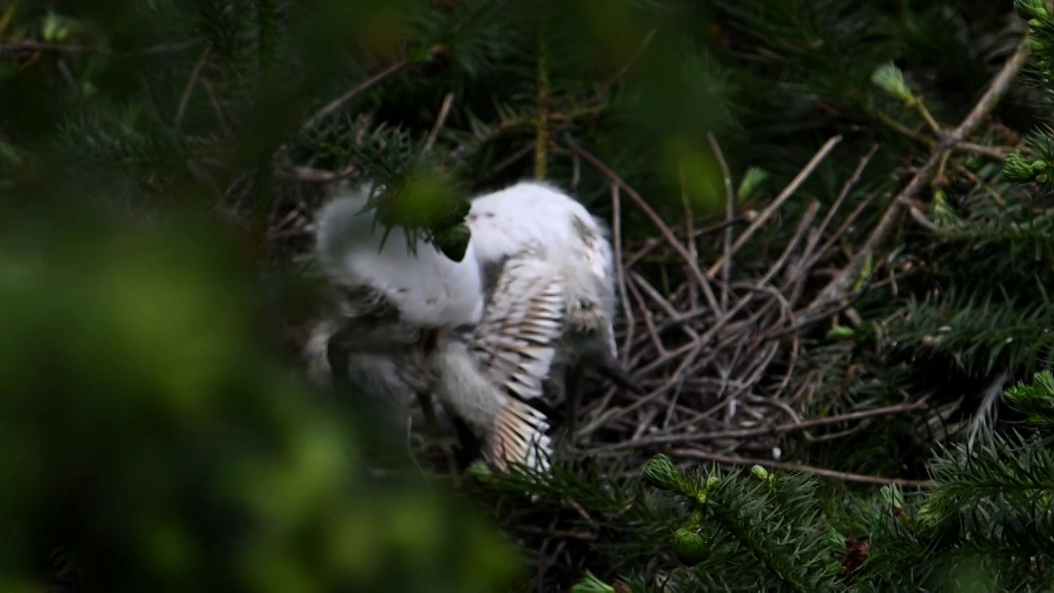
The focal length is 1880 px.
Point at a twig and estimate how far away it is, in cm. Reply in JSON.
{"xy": [767, 430], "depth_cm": 158.2}
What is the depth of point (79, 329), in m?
0.849
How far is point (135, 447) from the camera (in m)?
0.869
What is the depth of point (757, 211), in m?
1.885
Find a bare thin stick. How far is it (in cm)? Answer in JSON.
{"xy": [922, 180], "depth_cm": 176.1}
